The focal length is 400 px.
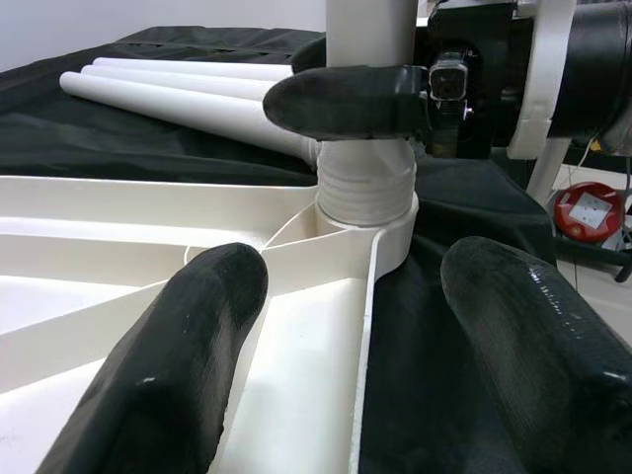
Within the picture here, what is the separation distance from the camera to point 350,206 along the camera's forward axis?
0.196 metres

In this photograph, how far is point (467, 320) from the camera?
8.8 cm

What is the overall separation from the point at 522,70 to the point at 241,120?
0.222 m

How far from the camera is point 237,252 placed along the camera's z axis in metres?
0.094

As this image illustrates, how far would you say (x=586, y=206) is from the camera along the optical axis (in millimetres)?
1090

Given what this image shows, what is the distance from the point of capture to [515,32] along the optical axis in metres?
0.132

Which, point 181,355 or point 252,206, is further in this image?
point 252,206

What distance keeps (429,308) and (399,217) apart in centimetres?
4.8

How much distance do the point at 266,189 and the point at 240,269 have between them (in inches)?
6.06

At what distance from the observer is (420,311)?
197mm

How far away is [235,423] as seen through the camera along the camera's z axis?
0.151 meters

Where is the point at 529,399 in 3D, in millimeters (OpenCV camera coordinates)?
(34, 27, 65)

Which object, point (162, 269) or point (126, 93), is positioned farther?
point (126, 93)

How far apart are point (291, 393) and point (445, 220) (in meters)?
0.150

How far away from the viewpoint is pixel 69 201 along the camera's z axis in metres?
0.259

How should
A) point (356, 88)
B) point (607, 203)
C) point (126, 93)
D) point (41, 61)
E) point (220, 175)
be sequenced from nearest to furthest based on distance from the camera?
1. point (356, 88)
2. point (220, 175)
3. point (126, 93)
4. point (41, 61)
5. point (607, 203)

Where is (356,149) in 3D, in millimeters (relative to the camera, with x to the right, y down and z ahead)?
(15, -38, 177)

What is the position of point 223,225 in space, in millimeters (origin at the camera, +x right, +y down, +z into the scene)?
(-63, -6, 255)

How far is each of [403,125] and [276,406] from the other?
0.116 metres

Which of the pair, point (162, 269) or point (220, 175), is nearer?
point (162, 269)

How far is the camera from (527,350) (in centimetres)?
6.4

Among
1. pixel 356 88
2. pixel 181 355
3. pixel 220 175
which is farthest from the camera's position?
pixel 220 175

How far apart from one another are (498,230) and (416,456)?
0.151 meters
